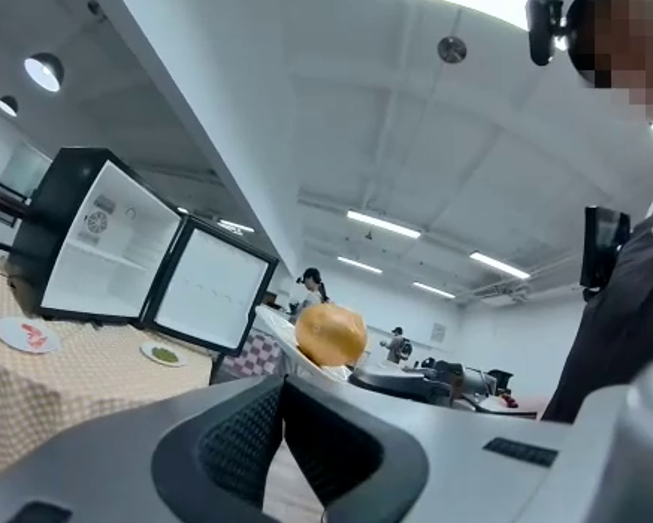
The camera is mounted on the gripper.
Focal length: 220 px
Prompt: In terms of depth, which comes first from the camera: pixel x=475, y=281 or pixel x=342, y=147?
Response: Pretty sure it's pixel x=342, y=147.

Prompt: I'd like the distance from the camera to pixel x=345, y=57.
Response: Pixel x=345, y=57 sits about 2.11m away.

Prompt: Which is farther away in this picture, pixel x=443, y=369 or pixel x=260, y=150?
Response: Pixel x=260, y=150, by depth.

Prompt: What's the distance to pixel x=417, y=145 from the camera position?
Response: Depth: 3.07m.

